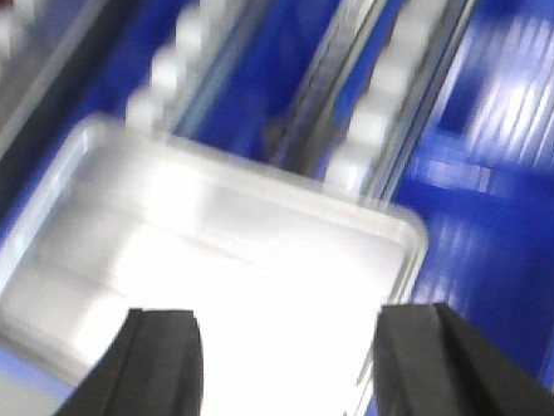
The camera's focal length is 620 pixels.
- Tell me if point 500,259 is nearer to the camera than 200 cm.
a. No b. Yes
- b
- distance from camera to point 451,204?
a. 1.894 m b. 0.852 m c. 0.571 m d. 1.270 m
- b
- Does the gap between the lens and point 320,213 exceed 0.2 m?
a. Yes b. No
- a
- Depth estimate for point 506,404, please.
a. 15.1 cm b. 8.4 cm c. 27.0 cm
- b
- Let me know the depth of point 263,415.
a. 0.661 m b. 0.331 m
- b
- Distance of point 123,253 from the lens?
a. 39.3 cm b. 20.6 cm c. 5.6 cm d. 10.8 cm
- a
